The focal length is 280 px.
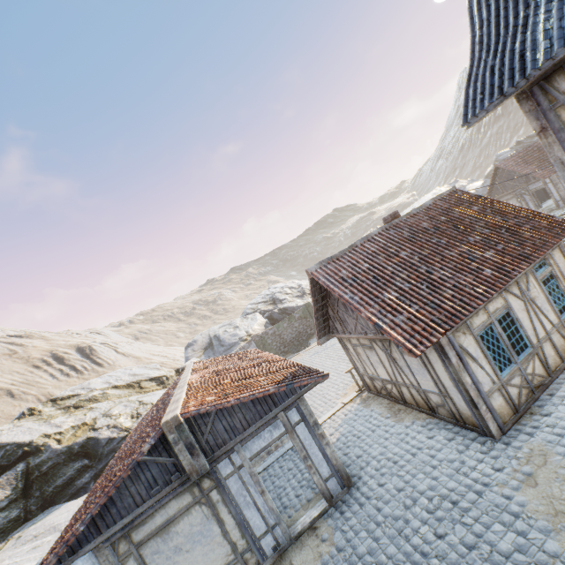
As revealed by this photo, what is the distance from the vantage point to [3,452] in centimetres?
1509

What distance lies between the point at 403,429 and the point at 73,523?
9466 millimetres

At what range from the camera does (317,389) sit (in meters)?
15.7

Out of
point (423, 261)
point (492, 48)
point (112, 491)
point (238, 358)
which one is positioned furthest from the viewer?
point (238, 358)

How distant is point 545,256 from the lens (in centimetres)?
848

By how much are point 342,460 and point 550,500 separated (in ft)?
17.5

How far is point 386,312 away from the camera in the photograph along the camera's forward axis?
7.79 meters

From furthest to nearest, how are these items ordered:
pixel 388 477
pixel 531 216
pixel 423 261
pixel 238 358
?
pixel 238 358 > pixel 531 216 > pixel 423 261 > pixel 388 477

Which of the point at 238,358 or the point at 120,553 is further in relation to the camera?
the point at 238,358

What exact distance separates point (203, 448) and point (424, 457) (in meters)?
5.93

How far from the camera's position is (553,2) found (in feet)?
15.2

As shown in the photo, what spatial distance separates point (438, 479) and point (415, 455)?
1.04 meters

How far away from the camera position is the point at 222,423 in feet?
24.3

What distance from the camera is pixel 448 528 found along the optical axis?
579 centimetres

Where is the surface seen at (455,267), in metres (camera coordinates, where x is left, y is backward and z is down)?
(-5.27, -8.59, -0.47)

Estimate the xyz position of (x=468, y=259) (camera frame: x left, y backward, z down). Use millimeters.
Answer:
(-5751, -8742, -697)

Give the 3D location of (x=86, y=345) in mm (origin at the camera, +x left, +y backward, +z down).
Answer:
(31711, -45812, 10236)

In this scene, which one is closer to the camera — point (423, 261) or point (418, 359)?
point (418, 359)

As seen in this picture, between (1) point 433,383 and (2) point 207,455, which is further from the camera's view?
(1) point 433,383

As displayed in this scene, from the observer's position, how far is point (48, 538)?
10852 mm

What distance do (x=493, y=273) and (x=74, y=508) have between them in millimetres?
19092

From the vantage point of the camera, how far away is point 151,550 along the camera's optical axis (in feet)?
21.7

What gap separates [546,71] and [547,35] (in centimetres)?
51
